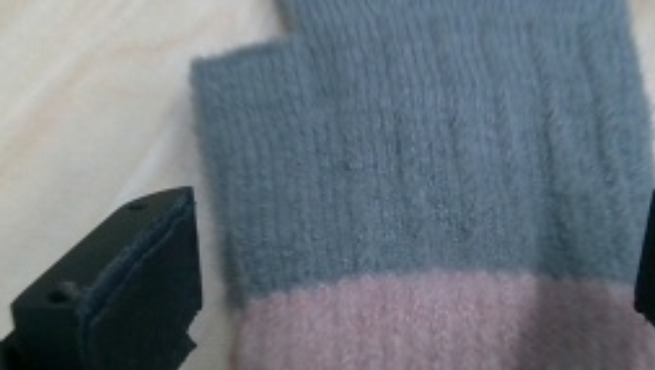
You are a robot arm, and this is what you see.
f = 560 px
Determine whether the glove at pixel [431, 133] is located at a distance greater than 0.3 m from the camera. no
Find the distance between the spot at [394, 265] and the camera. 0.132 m
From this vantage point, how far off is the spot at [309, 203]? 0.137 m
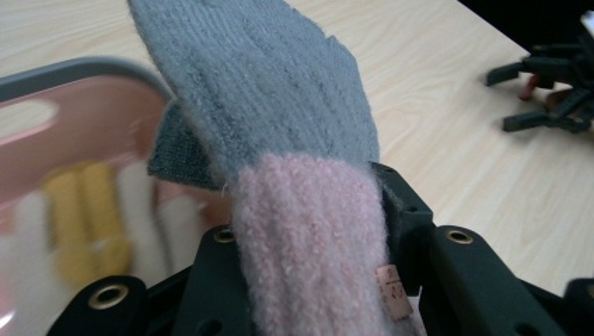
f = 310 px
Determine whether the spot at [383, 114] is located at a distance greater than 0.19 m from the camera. yes
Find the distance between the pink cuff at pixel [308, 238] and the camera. 0.066 m
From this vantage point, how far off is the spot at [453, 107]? 0.380 m
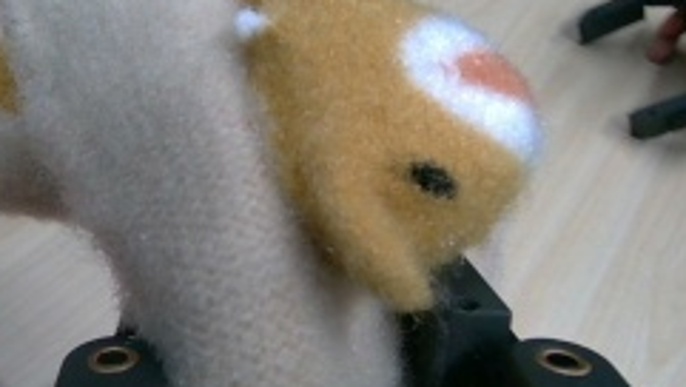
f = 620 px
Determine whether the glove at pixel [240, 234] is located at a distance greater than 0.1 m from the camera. no
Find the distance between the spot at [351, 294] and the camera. 0.080 m
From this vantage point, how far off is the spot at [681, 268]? 0.351 m
